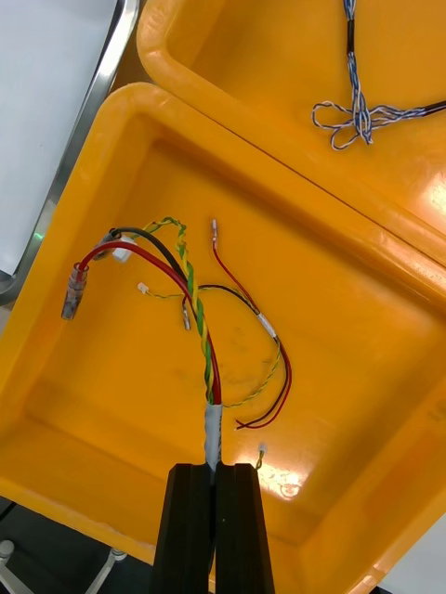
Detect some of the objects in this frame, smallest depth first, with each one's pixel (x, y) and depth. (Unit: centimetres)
- yellow plastic tray: [258, 69]; 24.9 cm
- blue white twisted cable: [364, 121]; 25.1 cm
- yellow plastic tray: [98, 407]; 32.4 cm

